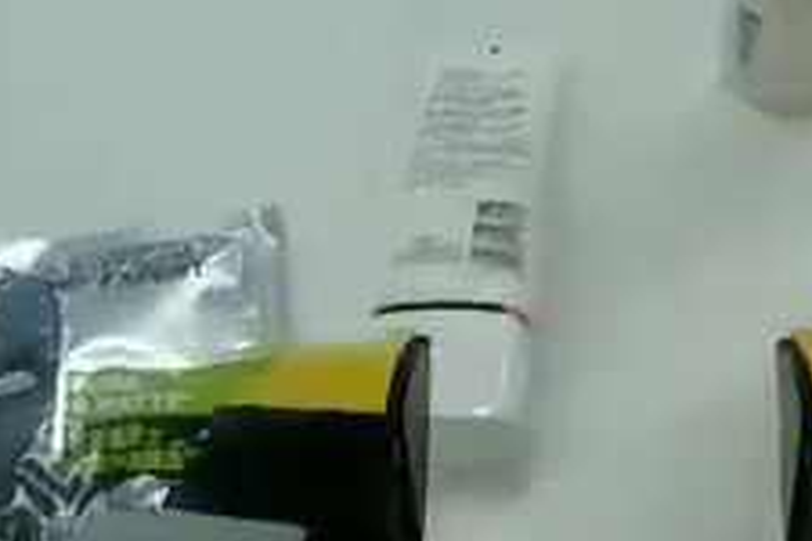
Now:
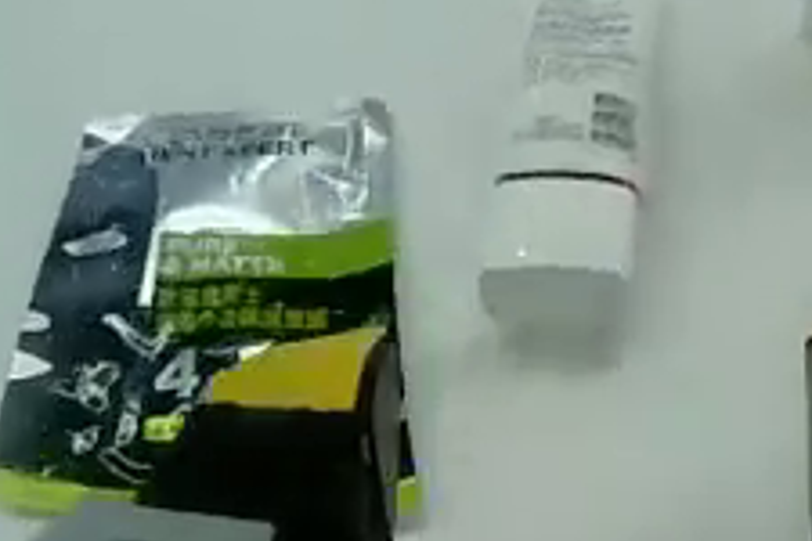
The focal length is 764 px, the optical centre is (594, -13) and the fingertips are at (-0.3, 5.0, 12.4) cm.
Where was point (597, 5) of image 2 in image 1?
[492, 81]
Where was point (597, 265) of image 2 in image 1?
[478, 411]
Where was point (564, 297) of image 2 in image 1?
[452, 443]
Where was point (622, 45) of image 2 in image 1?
[515, 130]
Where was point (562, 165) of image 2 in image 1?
[440, 294]
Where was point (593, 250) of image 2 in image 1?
[474, 393]
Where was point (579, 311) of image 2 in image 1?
[472, 454]
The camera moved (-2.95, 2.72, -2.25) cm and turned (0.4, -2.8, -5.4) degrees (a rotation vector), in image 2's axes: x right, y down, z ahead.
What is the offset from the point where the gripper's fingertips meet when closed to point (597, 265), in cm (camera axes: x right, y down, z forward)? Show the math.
Same point in image 1: (478, 411)
Lens distortion: too large to triangulate
Depth by eye ≈ 18.0 cm
Right of the camera ≈ 0.1 cm
Down from the camera ≈ 6.8 cm
Offset = (right, down, depth) − fingertips = (0.1, 6.8, 18.0) − (-0.3, 5.0, 12.4) = (0.4, 1.8, 5.6) cm
Between the fingers? no
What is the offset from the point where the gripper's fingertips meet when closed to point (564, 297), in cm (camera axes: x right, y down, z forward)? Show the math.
Same point in image 1: (452, 443)
Lens distortion: too large to triangulate
Depth by eye ≈ 18.6 cm
Right of the camera ≈ -0.8 cm
Down from the camera ≈ 8.0 cm
Offset = (right, down, depth) − fingertips = (-0.8, 8.0, 18.6) − (-0.3, 5.0, 12.4) = (-0.5, 3.0, 6.2) cm
Between the fingers? no
